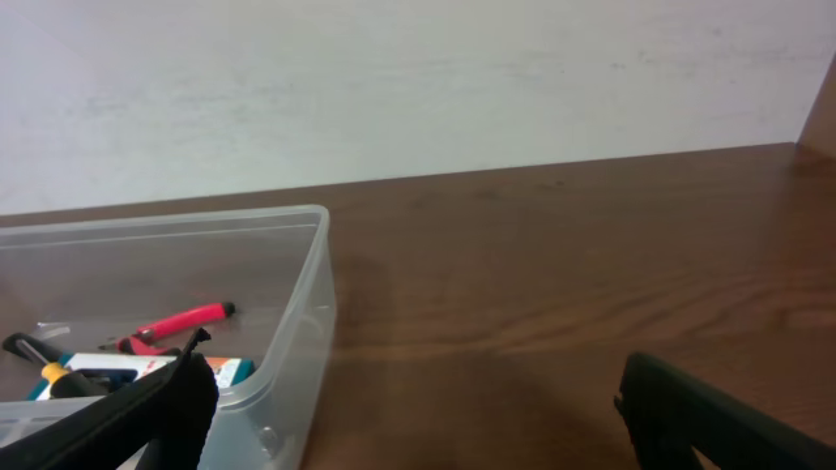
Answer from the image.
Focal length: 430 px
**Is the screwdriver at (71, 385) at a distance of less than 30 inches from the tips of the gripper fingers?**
Yes.

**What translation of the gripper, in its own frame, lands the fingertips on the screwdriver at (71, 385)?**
Left by 8.3 inches; down by 4.8 inches; forward by 4.8 inches.

